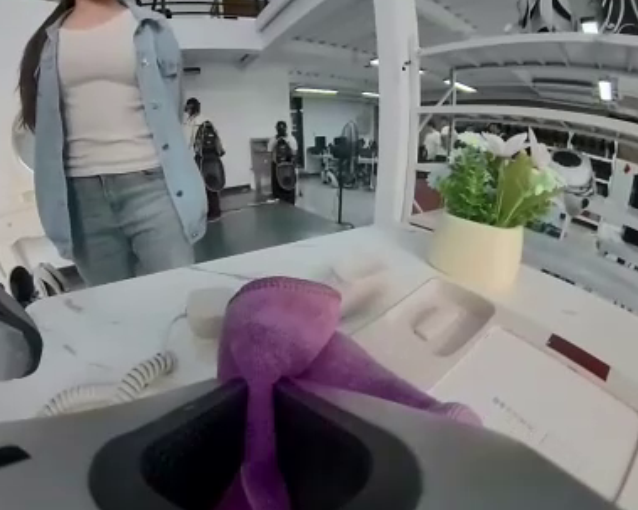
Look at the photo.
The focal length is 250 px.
What's the z-distance of pixel (169, 340) from the camera? Give it in cm. Write numbers in words.
Twenty centimetres

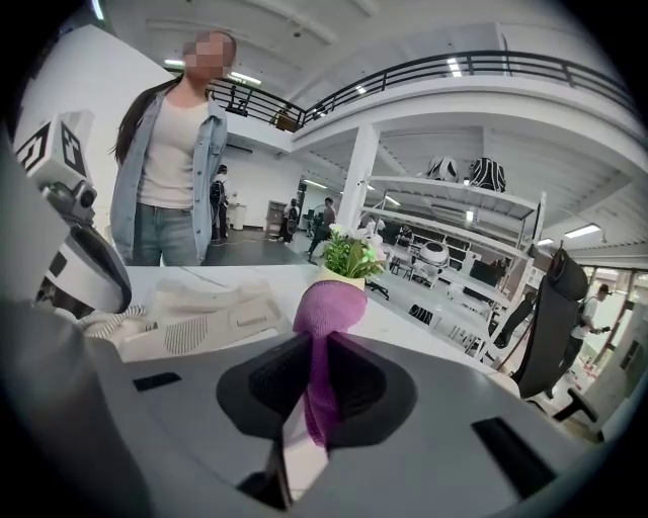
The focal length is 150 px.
What's the z-distance of pixel (289, 274) from the camera? Give it in cm. Write numbers in words.
Forty-six centimetres

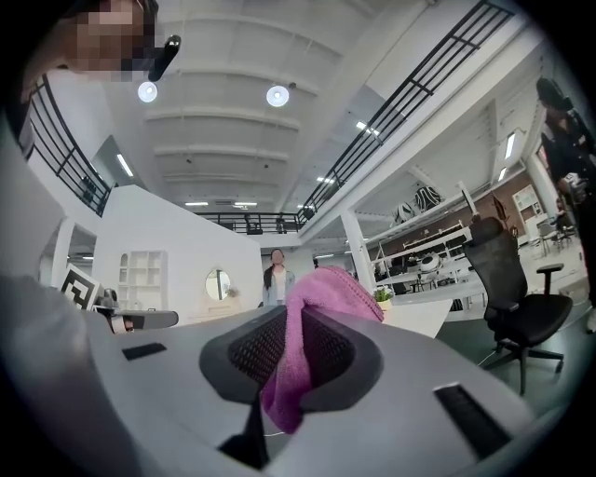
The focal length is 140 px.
What's the z-distance of pixel (306, 157) from the camera? Give it in cm. Write numbers in words.
Four hundred sixty-five centimetres

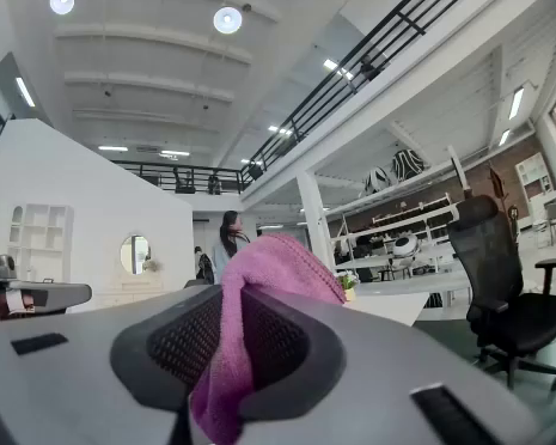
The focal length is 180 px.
What's the z-distance of pixel (376, 150) from the camera? Give it in cm. Write numbers in words.
Three hundred thirty-one centimetres

